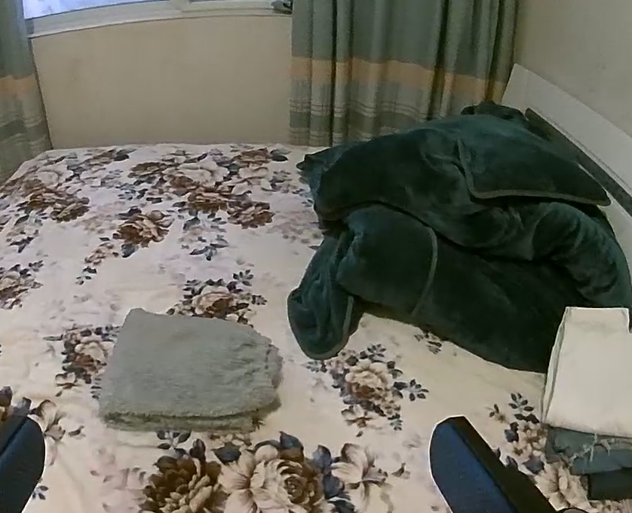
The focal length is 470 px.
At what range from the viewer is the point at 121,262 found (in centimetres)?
111.3

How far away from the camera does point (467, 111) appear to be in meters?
1.743

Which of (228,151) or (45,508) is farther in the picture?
(228,151)

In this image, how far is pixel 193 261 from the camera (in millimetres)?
1145

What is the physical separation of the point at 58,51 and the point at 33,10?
30.4 cm

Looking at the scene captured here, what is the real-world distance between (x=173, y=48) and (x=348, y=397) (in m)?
1.545

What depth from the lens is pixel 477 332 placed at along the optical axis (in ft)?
3.100

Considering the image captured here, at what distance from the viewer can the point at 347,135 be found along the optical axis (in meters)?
1.903

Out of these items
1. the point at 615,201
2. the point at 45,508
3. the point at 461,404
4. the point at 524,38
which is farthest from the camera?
the point at 524,38

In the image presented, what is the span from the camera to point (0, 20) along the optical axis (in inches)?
58.23

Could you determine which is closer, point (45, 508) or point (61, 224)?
point (45, 508)

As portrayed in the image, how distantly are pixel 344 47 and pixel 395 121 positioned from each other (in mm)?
401

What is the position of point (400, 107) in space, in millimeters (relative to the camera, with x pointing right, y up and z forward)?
(366, 622, 1856)

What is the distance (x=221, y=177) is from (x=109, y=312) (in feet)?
2.235

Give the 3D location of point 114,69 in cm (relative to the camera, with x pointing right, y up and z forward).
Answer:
(-82.7, 81.6, 172.3)

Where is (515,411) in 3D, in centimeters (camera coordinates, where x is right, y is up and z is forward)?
(42.1, -30.7, 85.3)

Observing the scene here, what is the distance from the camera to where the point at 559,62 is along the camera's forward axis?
4.436 ft

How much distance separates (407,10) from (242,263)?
3.982 feet

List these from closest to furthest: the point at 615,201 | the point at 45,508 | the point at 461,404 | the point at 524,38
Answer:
1. the point at 45,508
2. the point at 461,404
3. the point at 615,201
4. the point at 524,38

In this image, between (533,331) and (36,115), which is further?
(36,115)

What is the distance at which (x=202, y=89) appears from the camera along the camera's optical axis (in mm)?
1805

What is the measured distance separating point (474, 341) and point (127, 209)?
1041mm

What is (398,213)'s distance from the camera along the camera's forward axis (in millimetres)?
962
